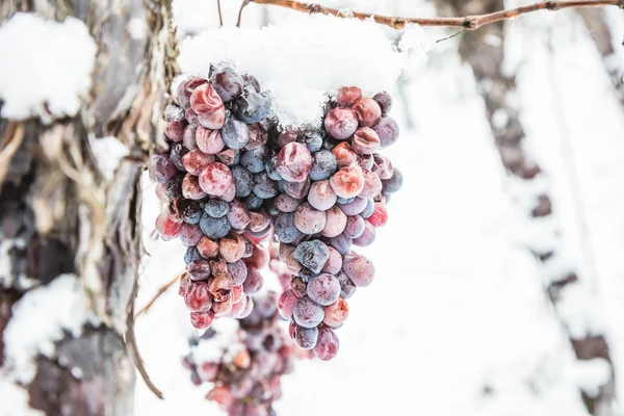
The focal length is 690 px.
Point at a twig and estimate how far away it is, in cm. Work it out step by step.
Pixel: (157, 295)
Edge pixels: (134, 317), (182, 274)
Apparent size = sqrt((182 - 134)**2 + (317 - 274)**2) = 64 px
Physical size ~ 3.2 cm
Depth = focal length * physical size / apparent size = 690 * 3.2 / 64 = 34.5 cm
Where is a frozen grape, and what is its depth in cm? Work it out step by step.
Pixel: (294, 162)
Edge pixels: (293, 181), (294, 143)
Apparent size = sqrt((294 - 293)**2 + (181 - 143)**2) = 38 px
Physical size ~ 1.5 cm
Depth = focal length * physical size / apparent size = 690 * 1.5 / 38 = 27.2 cm
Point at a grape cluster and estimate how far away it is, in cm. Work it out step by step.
Pixel: (332, 211)
Edge pixels: (307, 348), (355, 88)
Apparent size = sqrt((355 - 307)**2 + (348 - 88)**2) = 264 px
Physical size ~ 10.9 cm
Depth = focal length * physical size / apparent size = 690 * 10.9 / 264 = 28.5 cm
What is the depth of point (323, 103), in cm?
28.9
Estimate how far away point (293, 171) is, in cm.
26.7
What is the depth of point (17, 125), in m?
0.213
